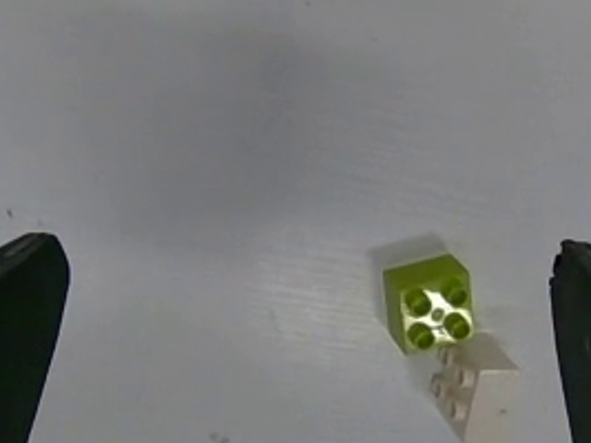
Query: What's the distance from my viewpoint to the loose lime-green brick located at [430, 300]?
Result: 13.9 inches.
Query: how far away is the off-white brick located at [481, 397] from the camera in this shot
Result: 14.4 inches.
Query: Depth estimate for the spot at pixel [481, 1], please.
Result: 13.1 inches.
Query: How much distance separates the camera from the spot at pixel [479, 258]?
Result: 14.8 inches.
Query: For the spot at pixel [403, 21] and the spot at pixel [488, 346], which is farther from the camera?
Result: The spot at pixel [488, 346].
